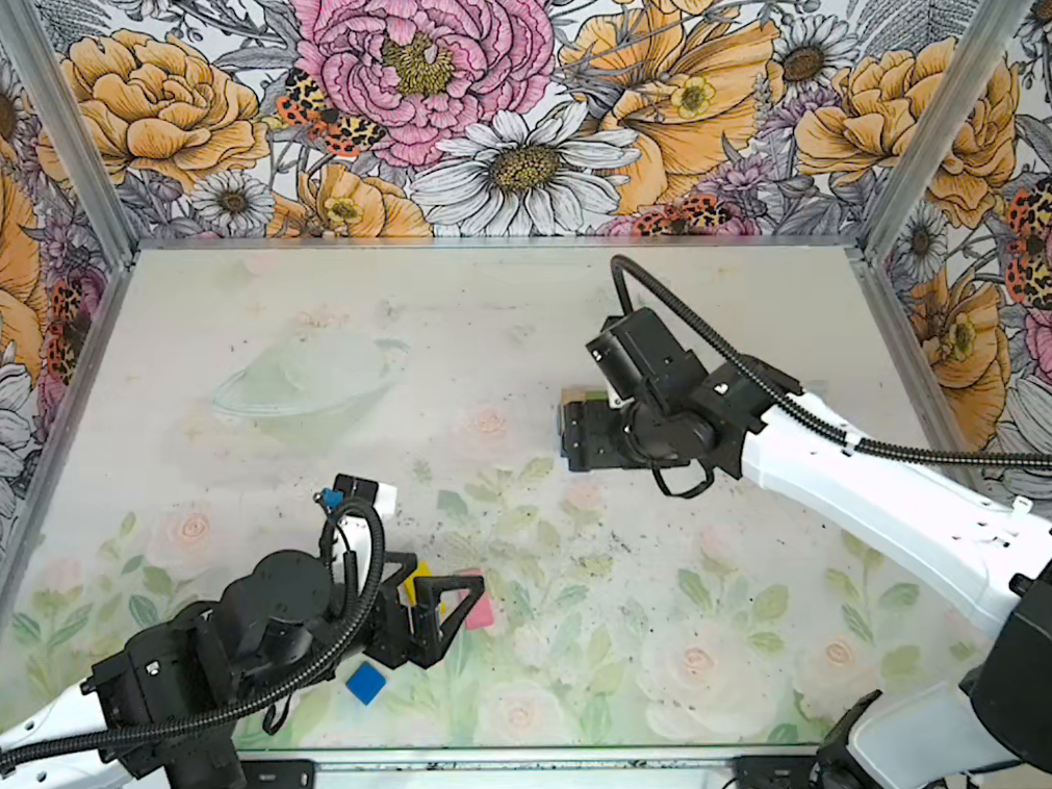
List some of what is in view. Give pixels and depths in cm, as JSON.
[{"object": "blue wood cube near rail", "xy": [366, 683], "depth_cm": 82.1}]
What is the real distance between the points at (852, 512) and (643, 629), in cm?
41.5
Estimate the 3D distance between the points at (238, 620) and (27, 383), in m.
0.66
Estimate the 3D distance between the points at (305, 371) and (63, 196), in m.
0.43
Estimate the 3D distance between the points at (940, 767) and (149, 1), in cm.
109.9
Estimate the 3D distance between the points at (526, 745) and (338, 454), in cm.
41.6
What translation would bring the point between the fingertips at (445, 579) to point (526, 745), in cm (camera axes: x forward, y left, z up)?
7.4, -7.8, -19.1
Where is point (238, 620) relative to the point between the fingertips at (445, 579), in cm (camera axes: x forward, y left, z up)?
-19.9, 13.0, 3.9
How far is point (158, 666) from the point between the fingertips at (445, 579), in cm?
25.9
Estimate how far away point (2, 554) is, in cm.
96.0
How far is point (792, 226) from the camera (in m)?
1.27
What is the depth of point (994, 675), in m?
0.45
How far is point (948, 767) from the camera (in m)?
0.57
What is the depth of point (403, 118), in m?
1.11
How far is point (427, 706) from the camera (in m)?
0.81
